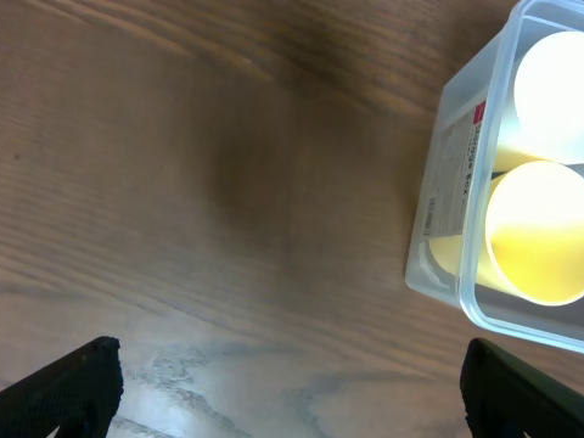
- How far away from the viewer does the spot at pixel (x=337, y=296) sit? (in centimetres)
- 28.4 centimeters
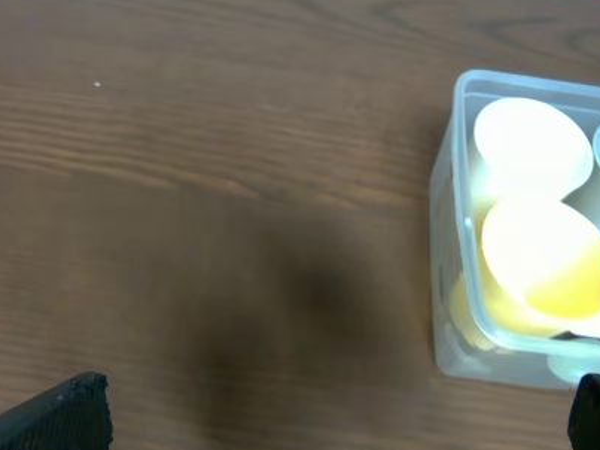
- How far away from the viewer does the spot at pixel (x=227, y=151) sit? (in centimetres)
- 38.4 centimeters
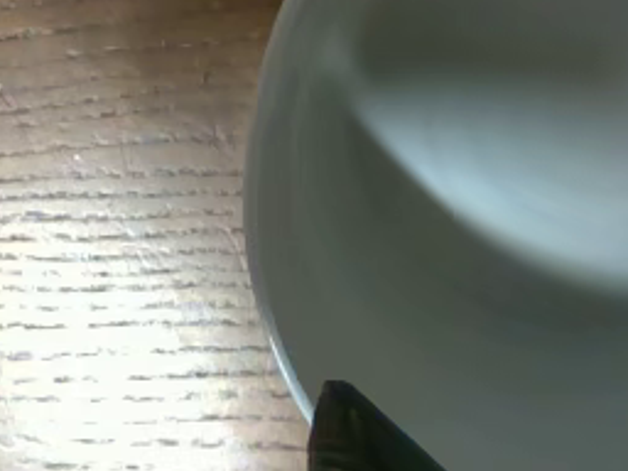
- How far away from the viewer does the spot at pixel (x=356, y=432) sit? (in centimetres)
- 8.0 centimeters
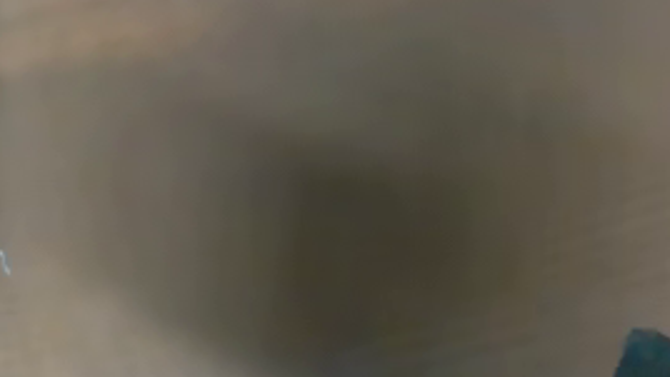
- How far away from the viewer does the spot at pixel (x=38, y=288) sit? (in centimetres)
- 26.7 centimeters
